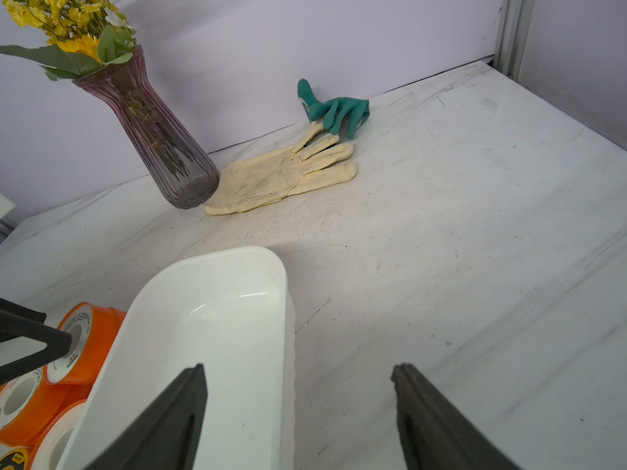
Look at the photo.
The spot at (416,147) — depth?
39.2 centimeters
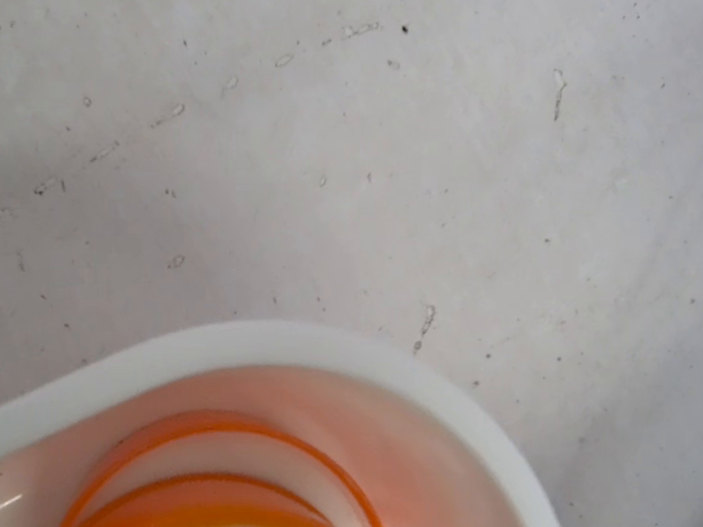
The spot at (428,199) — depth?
17.2 centimeters
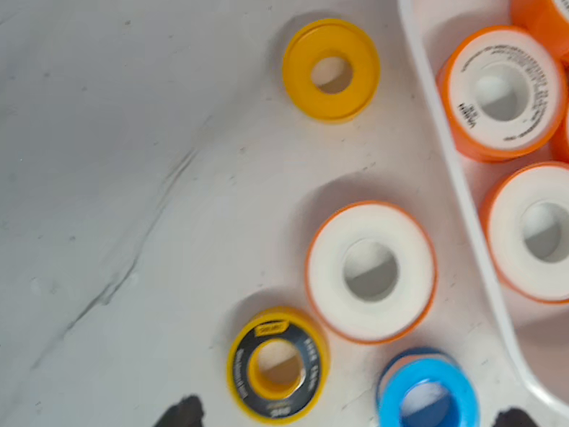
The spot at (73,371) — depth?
31.0 centimeters
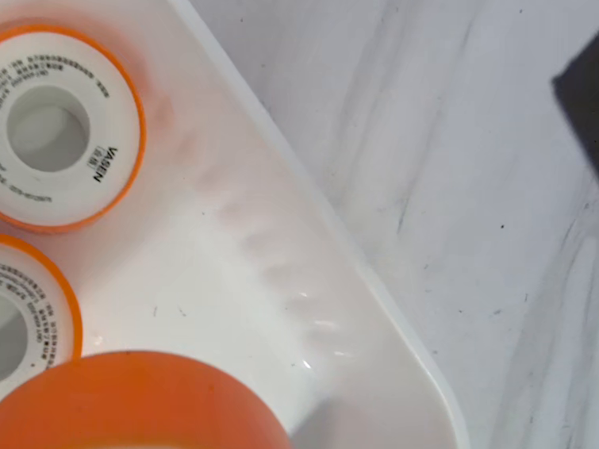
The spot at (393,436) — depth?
21.7 centimeters
